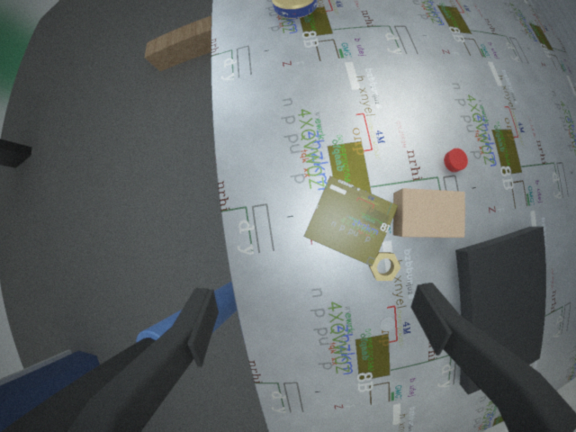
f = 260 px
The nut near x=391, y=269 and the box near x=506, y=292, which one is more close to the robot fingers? The nut
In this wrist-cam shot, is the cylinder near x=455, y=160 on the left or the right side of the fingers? Right
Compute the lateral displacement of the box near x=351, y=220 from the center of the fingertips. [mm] Right 66 millimeters
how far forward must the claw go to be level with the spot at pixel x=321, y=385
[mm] 152 millimeters
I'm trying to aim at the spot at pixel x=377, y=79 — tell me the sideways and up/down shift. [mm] Right 129 millimeters and up 136 millimeters
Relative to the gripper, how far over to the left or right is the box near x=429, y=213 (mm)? Right 166 millimeters
